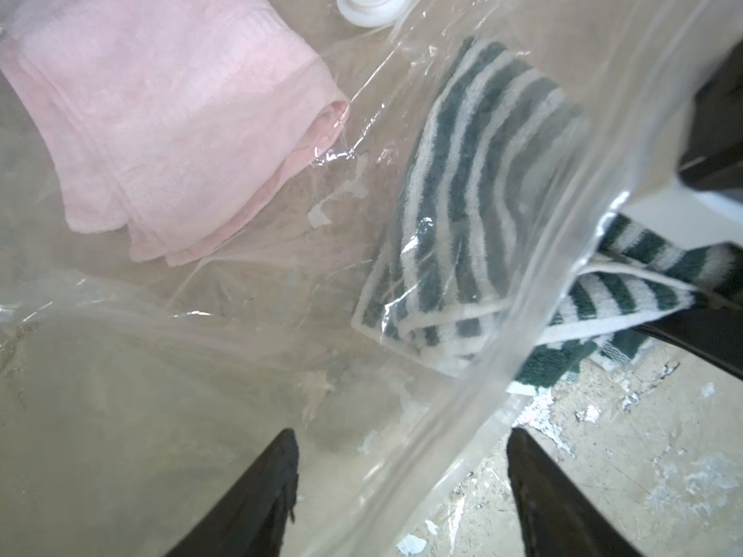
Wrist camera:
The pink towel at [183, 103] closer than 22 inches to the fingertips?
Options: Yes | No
Yes
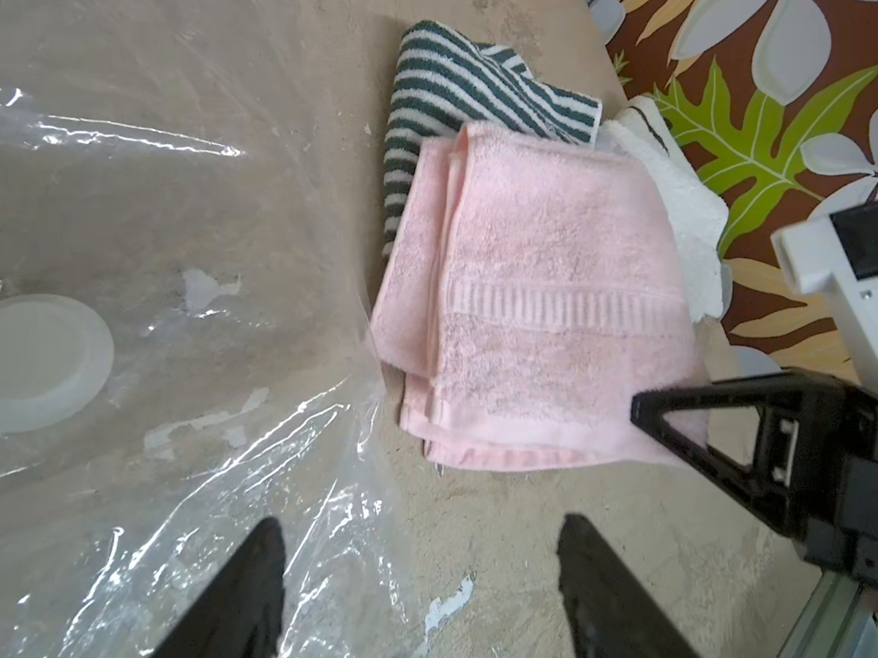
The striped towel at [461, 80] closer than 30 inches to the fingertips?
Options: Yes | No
Yes
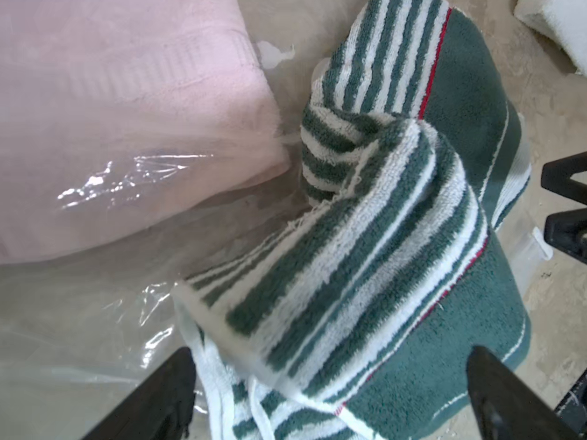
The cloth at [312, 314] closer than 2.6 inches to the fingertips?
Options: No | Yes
Yes
